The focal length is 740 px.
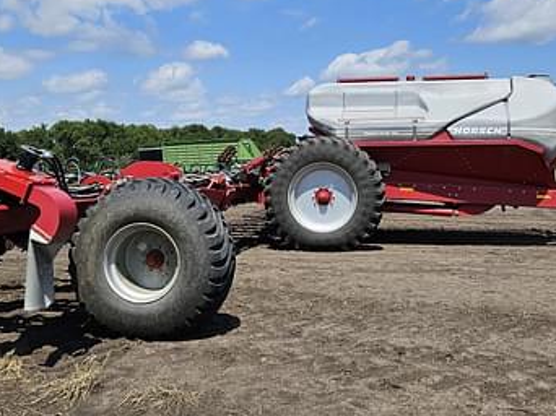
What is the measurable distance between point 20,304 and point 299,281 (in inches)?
98.8

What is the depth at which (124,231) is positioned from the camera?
4775 millimetres

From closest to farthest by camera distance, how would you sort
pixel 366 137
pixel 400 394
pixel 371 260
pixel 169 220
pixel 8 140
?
pixel 400 394, pixel 169 220, pixel 371 260, pixel 366 137, pixel 8 140

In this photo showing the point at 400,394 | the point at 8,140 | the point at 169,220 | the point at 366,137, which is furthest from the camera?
the point at 8,140

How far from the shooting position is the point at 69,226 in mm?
4644

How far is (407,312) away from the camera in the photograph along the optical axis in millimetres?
5660

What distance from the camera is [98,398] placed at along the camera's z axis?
376 centimetres

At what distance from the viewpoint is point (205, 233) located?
15.1ft

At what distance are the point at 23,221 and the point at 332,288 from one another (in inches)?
114

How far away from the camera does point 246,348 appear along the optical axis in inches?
183

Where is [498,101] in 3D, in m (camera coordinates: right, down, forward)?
(2.89, -1.40, 9.70)

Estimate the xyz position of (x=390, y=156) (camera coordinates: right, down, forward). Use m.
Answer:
(1.56, -0.71, 10.20)

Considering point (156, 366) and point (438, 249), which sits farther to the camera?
point (438, 249)

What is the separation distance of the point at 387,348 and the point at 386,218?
8.61 m

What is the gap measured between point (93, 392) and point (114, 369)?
0.38 m

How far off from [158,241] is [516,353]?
2347 millimetres

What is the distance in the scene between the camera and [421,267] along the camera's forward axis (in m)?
7.90

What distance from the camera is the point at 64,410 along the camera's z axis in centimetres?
361

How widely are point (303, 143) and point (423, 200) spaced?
6.32 feet

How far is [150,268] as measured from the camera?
4.95m

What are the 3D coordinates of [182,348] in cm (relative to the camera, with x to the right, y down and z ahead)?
(-59, 87, 464)

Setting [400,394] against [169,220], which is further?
[169,220]
